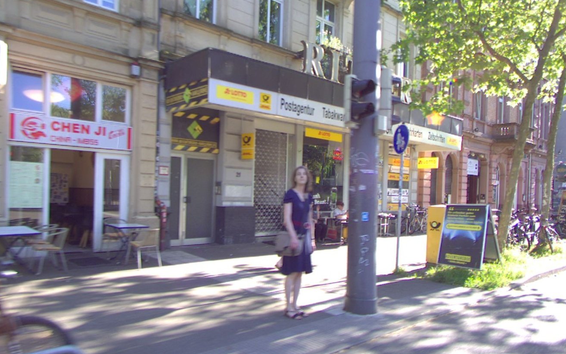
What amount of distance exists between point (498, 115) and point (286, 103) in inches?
706

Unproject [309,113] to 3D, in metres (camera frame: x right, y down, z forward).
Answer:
(0.63, -1.50, 10.74)

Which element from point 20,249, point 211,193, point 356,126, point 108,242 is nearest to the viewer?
point 356,126

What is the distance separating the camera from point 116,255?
8255 mm

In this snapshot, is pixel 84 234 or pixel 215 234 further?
pixel 215 234

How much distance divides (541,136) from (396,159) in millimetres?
16536

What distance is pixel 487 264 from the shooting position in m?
8.62

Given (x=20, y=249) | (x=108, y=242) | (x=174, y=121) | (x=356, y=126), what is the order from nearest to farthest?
(x=356, y=126)
(x=20, y=249)
(x=108, y=242)
(x=174, y=121)

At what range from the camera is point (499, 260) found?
9.16 m

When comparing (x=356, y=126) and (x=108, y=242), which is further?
(x=108, y=242)

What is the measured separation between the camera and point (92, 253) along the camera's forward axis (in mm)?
8726

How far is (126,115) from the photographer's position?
30.9 ft

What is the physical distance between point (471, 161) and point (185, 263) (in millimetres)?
18312

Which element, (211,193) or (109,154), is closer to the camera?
(109,154)

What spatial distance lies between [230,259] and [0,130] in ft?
16.3

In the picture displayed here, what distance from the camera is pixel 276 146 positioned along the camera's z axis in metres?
13.7

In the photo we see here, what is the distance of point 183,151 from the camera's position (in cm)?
1061

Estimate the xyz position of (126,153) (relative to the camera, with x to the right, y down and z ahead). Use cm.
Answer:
(-351, -50, 936)

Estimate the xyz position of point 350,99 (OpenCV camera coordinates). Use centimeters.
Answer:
(80, -91, 536)

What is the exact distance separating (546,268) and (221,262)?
6.64 meters

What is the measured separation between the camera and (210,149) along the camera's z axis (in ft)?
36.2

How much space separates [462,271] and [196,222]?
618 centimetres

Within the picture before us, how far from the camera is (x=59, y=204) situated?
12542mm
